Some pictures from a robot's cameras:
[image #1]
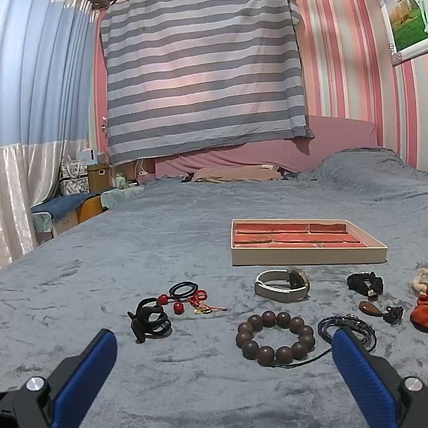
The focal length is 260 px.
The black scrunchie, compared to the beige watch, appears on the right side in the image.
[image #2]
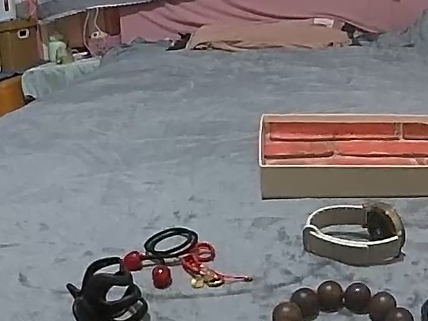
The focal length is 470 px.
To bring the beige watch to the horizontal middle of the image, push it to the left.
